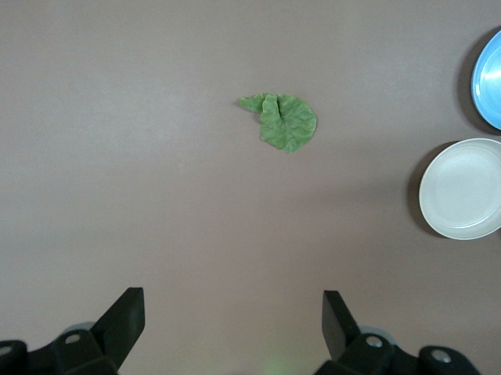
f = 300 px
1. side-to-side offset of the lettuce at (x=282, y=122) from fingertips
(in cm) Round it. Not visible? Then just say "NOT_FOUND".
Right: 6 cm.
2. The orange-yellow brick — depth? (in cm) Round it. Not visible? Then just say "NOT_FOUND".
NOT_FOUND
